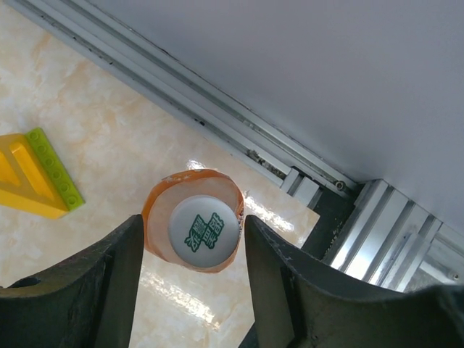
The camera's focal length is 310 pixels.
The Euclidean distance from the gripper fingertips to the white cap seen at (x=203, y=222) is 16 mm.
